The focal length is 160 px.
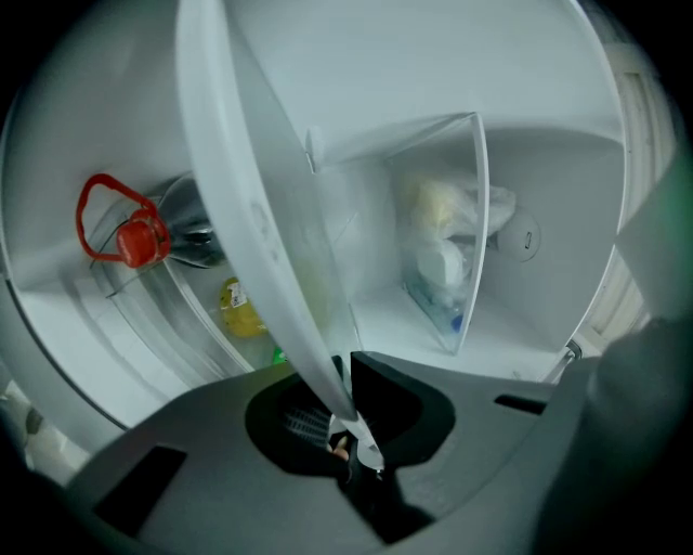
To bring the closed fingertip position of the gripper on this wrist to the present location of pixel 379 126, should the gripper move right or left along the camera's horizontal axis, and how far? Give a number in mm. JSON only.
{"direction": "right", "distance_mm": 32}

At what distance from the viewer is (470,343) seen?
29.9 centimetres

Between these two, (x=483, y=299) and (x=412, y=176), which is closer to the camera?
(x=412, y=176)

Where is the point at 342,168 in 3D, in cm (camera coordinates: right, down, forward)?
(-1.0, -25.6, 34.9)

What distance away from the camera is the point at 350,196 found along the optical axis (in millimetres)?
384

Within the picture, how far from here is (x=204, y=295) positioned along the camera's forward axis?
0.558 feet

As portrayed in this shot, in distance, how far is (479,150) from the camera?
0.428 ft

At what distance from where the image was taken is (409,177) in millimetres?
308

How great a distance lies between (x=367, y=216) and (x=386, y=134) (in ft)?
0.750

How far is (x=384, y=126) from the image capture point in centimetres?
15.8

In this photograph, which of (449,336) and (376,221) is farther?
(376,221)

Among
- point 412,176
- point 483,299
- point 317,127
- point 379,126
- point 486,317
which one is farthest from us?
point 483,299

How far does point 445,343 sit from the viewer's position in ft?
1.052

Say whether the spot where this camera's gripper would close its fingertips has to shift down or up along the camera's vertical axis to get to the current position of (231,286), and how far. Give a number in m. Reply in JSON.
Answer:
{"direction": "up", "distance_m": 0.038}

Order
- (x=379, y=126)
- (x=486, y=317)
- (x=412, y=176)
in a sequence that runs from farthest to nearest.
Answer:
(x=486, y=317) > (x=412, y=176) > (x=379, y=126)

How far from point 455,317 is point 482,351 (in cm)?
9.9

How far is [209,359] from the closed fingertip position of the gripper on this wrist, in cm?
20.1

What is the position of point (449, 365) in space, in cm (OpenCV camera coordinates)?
(20.9, 18.3, 27.6)

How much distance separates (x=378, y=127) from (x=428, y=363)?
0.412m

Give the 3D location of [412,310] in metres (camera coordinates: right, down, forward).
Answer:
(0.182, 0.097, 0.435)

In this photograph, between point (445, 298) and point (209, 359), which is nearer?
point (209, 359)

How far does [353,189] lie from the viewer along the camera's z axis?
1.237 feet

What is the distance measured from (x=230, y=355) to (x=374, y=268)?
0.410m

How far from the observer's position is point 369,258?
1.544 feet

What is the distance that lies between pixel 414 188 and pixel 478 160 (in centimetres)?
17.7

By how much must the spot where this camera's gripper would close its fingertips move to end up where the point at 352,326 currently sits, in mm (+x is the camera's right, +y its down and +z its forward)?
(8, 89, 334)

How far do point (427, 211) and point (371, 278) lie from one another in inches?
10.26
